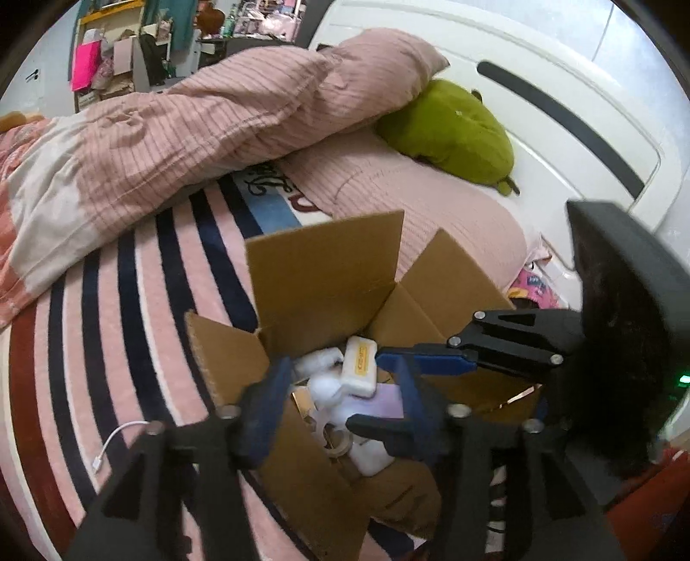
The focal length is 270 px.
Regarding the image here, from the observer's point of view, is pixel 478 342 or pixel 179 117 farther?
pixel 179 117

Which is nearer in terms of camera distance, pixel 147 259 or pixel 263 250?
pixel 263 250

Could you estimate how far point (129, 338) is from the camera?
22.8 cm

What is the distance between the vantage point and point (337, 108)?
370 mm

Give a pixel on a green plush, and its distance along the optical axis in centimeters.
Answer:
(449, 130), 43.1 centimeters

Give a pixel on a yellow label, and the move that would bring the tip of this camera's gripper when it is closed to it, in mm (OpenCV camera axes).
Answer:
[360, 367], offset (17, 37, 115)

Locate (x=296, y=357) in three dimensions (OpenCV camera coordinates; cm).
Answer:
(-4.7, 6.6, 25.8)

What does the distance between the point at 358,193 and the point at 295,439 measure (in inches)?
14.63

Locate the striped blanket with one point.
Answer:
(108,324)

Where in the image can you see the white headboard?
(561, 86)

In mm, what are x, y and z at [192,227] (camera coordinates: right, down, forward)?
(-233, -100, 353)

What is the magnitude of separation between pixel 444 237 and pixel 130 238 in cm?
42.6

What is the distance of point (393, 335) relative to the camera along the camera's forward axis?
0.271 meters

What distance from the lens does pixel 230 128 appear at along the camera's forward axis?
291 mm

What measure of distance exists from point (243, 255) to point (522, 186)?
0.626 metres

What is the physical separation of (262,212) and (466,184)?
404 mm

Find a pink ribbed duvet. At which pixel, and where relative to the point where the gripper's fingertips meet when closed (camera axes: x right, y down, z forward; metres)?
[216, 112], offset (-0.182, -0.291, 0.151)

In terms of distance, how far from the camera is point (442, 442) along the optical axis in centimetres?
6.6

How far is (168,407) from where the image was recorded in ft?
0.672

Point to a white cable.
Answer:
(97, 462)

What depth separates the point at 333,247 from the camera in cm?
18.1

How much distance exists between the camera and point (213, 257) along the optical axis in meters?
0.332

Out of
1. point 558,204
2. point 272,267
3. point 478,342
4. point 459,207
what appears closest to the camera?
point 478,342
